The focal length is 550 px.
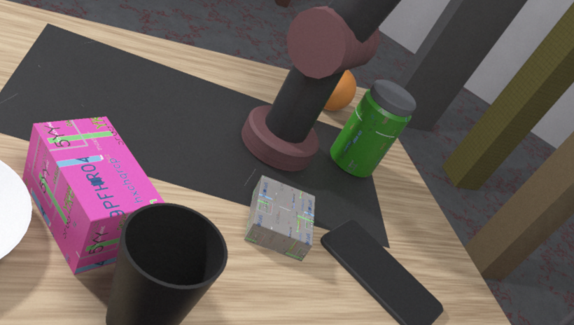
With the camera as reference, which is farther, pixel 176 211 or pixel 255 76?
pixel 255 76

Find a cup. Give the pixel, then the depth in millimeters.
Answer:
(166, 258), 487 millimeters

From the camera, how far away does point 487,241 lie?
2.102 m

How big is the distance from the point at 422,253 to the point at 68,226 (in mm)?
462

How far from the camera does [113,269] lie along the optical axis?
0.516 m

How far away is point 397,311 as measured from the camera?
626mm

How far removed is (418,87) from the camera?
267.6cm

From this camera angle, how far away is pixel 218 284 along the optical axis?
557 millimetres

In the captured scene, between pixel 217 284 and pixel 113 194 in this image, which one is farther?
pixel 217 284

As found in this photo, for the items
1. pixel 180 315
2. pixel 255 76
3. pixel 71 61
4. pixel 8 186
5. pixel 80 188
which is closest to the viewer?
pixel 180 315

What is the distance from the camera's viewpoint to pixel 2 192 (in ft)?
1.671

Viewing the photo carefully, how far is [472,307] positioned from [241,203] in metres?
0.328

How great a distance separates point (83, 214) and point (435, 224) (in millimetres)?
526

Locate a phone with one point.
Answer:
(383, 277)

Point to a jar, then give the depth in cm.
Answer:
[372,128], 75.5 cm

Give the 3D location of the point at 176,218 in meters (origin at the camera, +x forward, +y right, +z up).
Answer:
(0.464, -0.094, -0.048)

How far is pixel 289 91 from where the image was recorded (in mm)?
703

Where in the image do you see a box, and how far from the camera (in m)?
(85, 188), 0.475 m

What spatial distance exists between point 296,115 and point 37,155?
0.322 metres

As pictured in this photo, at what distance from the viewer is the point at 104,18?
2.375 metres

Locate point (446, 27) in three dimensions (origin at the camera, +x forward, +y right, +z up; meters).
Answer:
(2.464, 0.717, 0.607)
